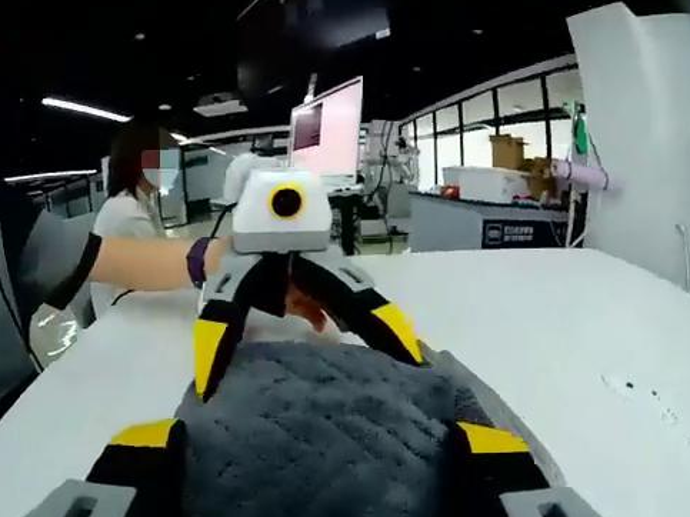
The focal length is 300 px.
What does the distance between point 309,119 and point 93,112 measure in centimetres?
463.3

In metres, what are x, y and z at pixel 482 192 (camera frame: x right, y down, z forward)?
(0.953, -0.472, 1.913)

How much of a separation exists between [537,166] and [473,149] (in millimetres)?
2583

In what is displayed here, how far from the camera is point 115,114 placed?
11.299 ft

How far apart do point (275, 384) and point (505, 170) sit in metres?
2.11

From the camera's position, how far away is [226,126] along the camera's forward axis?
5.45 meters

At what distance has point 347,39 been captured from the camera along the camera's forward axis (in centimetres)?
48.5

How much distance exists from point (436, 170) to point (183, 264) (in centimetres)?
573.7

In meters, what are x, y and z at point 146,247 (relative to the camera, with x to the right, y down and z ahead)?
(-0.273, -0.020, 0.354)

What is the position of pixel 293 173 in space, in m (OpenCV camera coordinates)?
(-0.036, -0.062, 0.212)

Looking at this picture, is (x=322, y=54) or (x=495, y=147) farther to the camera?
(x=495, y=147)

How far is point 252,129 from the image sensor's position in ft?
18.19

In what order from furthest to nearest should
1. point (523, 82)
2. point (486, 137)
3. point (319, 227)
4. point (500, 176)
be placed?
point (486, 137)
point (523, 82)
point (500, 176)
point (319, 227)

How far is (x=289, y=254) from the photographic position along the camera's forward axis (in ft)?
0.79

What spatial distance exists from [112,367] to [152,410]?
96mm

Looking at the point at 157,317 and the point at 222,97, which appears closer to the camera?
the point at 157,317

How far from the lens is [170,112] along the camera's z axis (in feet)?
14.35

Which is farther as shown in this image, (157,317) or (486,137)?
(486,137)

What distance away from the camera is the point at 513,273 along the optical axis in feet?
1.59

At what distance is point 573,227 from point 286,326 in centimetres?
237.1

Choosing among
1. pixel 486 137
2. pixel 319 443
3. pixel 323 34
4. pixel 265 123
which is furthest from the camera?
pixel 265 123

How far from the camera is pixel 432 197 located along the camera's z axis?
242.2 cm

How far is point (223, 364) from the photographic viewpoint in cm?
15.4
